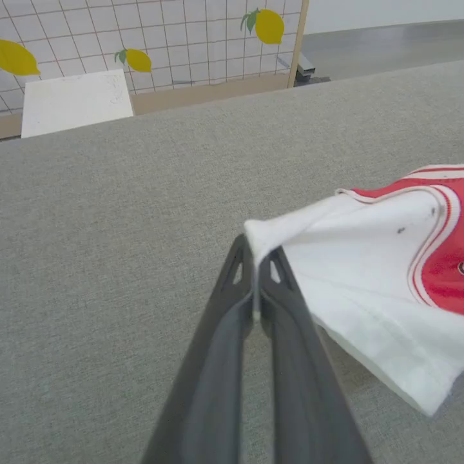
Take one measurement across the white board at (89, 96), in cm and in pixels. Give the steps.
Real size ~ 21.8 cm
Edge pixels: (23, 110), (127, 89)
Apparent size = sqrt((127 - 23)**2 + (110 - 89)**2) = 106 px
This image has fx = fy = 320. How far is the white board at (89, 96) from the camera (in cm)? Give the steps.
Depth = focal length * real size / apparent size = 320 * 21.8 / 106 = 65.8 cm
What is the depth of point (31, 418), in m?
0.175
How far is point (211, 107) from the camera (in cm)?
35.7
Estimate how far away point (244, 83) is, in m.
0.902
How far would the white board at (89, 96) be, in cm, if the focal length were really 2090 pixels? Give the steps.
Depth = focal length * real size / apparent size = 2090 * 21.8 / 106 = 429.8 cm
